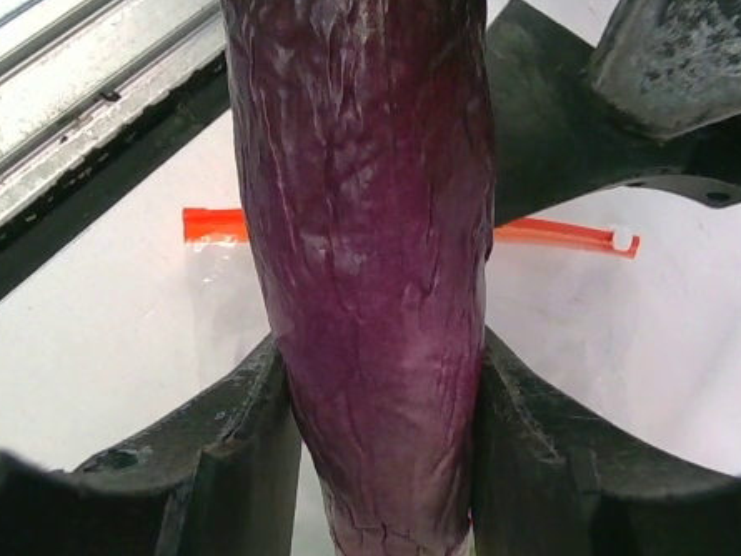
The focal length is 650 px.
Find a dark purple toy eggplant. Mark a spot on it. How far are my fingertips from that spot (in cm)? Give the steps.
Where the fingertips would meet: at (385, 336), depth ≈ 14.9 cm
Dark purple toy eggplant: at (363, 163), depth ≈ 9.3 cm
Ahead = object depth - fingertip depth = 9.3 - 14.9 = -5.6 cm
Right of the fingertips ≈ -0.2 cm
Down from the fingertips ≈ -3.1 cm
Total distance = √(ahead² + right² + down²) = √((-5.6)² + (-0.2)² + (-3.1)²) = 6.4 cm
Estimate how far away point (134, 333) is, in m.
0.277
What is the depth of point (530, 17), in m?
0.188
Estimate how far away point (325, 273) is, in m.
0.100
